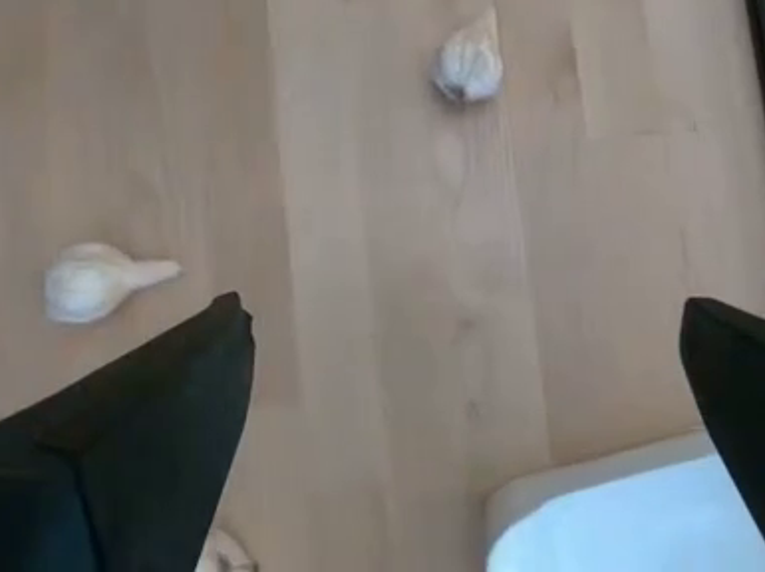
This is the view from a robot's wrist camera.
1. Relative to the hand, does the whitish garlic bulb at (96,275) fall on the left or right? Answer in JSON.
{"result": "left"}
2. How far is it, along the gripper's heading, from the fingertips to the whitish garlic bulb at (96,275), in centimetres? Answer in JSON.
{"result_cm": 21.7}
